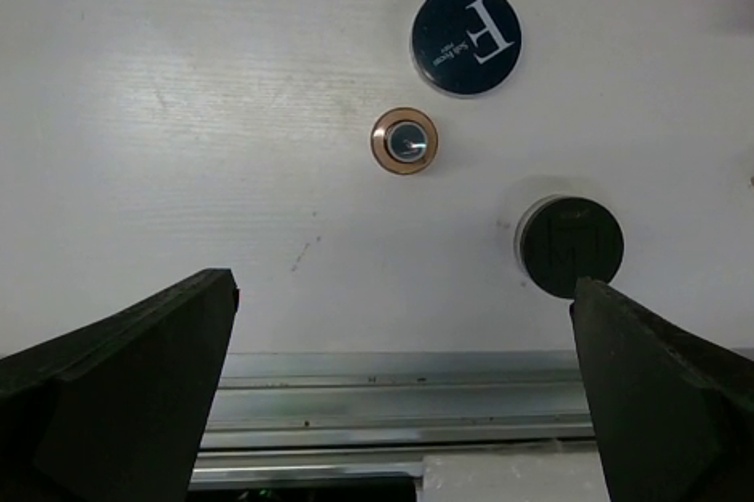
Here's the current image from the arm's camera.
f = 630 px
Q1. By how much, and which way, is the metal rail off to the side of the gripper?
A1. Left by 1.5 cm.

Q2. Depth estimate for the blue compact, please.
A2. Approx. 35.9 cm.

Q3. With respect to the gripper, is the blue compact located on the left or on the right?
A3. Right.

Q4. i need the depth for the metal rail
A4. Approx. 41.2 cm.

